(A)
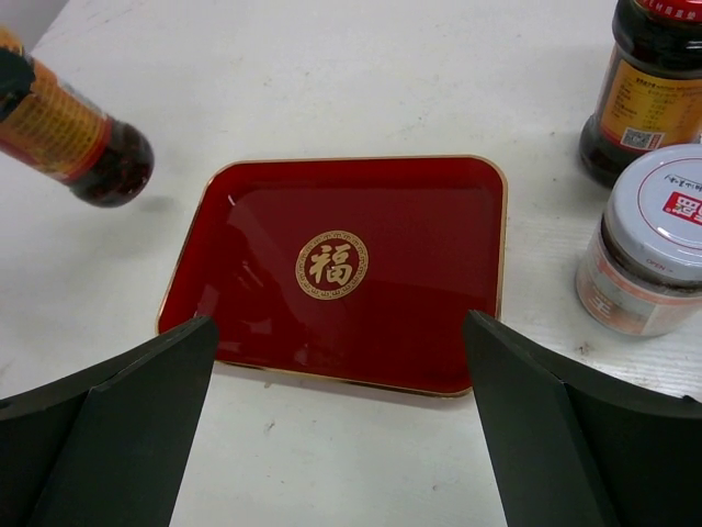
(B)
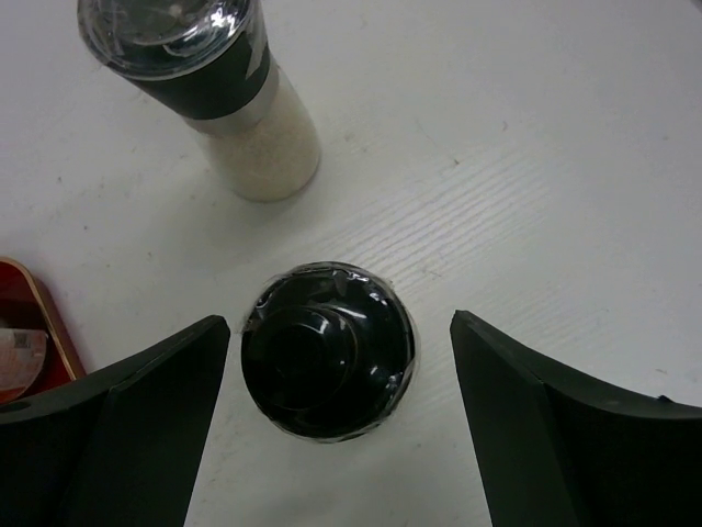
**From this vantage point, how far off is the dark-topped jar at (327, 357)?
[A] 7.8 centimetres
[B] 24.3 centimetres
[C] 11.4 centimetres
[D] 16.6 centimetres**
C

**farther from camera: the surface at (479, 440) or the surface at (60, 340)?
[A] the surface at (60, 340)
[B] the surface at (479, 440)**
A

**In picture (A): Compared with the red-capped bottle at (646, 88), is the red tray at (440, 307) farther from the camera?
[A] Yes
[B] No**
A

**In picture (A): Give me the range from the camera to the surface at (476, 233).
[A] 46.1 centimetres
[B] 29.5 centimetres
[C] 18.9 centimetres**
B

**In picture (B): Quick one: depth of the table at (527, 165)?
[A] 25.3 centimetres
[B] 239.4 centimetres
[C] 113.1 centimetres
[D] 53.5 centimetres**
A

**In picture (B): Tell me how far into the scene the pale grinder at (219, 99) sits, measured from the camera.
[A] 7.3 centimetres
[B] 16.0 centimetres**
B

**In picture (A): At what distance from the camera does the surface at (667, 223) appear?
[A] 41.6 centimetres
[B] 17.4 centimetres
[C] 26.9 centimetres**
B

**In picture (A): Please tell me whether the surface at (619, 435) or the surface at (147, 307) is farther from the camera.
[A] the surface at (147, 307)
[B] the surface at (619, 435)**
A

